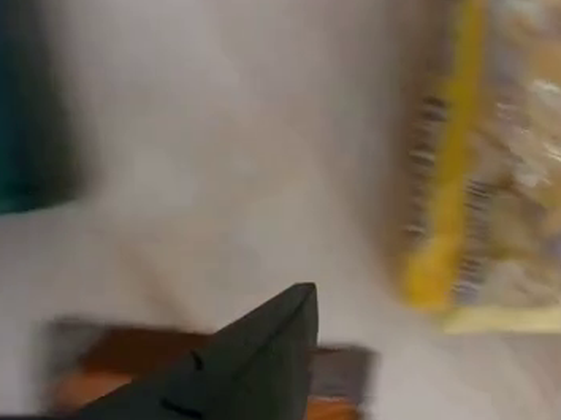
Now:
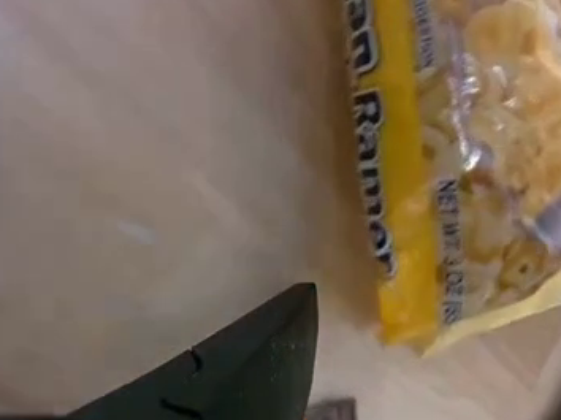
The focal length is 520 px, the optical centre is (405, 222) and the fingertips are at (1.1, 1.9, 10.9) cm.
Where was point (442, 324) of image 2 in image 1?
[456, 303]
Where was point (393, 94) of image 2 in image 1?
[456, 102]
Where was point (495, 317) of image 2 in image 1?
[513, 318]
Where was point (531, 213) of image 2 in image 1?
[555, 229]
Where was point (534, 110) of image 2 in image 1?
out of view
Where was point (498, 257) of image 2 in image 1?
[515, 260]
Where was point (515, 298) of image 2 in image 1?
[532, 304]
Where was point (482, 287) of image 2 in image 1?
[496, 282]
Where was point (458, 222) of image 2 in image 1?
[484, 220]
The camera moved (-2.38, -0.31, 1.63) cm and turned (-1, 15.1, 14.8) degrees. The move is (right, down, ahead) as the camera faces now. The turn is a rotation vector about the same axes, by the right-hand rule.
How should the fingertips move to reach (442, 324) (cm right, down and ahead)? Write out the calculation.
Match in image 1: (456, 303)
Lens distortion: small
Corrected for the turn = (456, 303) rotated by (1, -15.1, -14.8) degrees = (338, 296)
Disparity in x = 338 − 442 = -104 px
Pixels from centre = 338 − 405 = -67 px
Depth = (focal length × move right − pixels from centre × move ahead) / disparity = (520 × (-2.38) − (-67) × 1.63) / (-104) = (-1237.6 − (-109.21)) / (-104) = -1128.39 / (-104) = 10.8 cm
Right of the camera = (x − centre x) × depth / focal length = (442 − 405) × 10.8 / 520 = 0.8 cm
Down from the camera = (y − centre y) × depth / focal length = (324 − 222) × 10.8 / 520 = 2.1 cm
Offset = (right, down, depth) − fingertips = (0.8, 2.1, 10.8) − (1.1, 1.9, 10.9) = (-0.3, 0.2, -0.1) cm
Between the fingers? yes
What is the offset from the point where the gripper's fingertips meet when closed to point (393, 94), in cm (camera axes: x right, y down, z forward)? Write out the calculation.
Match in image 1: (456, 102)
Lens distortion: small
Corrected for the turn = (456, 102) rotated by (1, -15.1, -14.8) degrees = (285, 99)
Disparity in x = 285 − 393 = -108 px
Pixels from centre = 285 − 405 = -120 px
Depth = (focal length × move right − pixels from centre × move ahead) / disparity = (520 × (-2.38) − (-120) × 1.63) / (-108) = (-1237.6 − (-195.6)) / (-108) = -1042 / (-108) = 9.6 cm
Right of the camera = (x − centre x) × depth / focal length = (393 − 405) × 9.6 / 520 = -0.2 cm
Down from the camera = (y − centre y) × depth / focal length = (94 − 222) × 9.6 / 520 = -2.4 cm
Offset = (right, down, depth) − fingertips = (-0.2, -2.4, 9.6) − (1.1, 1.9, 10.9) = (-1.3, -4.3, -1.3) cm
Between the fingers? no
